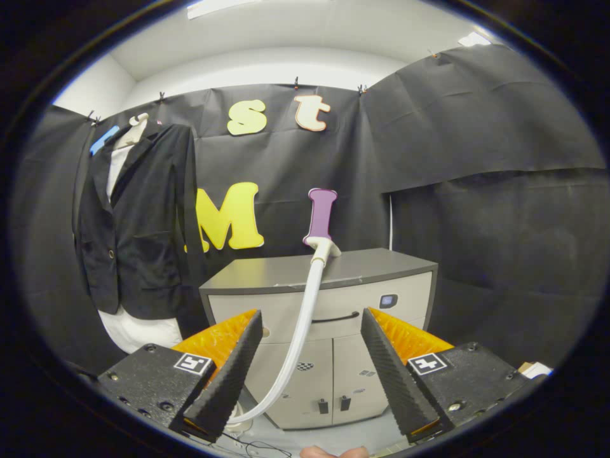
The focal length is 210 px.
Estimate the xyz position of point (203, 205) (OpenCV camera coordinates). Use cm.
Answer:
(-43.1, -11.3, 78.9)

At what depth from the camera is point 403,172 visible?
0.762m

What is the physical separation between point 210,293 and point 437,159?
0.837 meters

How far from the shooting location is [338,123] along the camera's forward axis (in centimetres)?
91.7

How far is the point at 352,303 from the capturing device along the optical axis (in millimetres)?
401

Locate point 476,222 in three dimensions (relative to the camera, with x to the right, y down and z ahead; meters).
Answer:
(0.568, -0.029, 0.503)

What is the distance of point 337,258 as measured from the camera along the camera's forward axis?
606 millimetres

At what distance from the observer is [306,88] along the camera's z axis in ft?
2.861

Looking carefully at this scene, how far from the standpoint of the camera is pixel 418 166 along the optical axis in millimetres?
683

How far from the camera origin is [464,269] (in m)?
0.555

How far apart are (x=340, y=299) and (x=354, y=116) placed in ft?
3.382

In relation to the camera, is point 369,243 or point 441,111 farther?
point 369,243

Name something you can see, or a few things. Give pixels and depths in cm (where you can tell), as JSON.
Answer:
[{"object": "matt dark cloth jacket", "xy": [136, 222]}, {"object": "smooth white garment", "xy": [142, 330]}, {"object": "cabinet", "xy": [319, 314], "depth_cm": 39.4}]

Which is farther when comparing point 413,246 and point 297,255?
point 297,255

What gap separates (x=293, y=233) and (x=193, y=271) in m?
0.542

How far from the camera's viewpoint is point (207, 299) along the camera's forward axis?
36.2cm

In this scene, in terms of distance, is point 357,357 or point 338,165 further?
point 338,165

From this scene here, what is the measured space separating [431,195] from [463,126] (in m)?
0.351
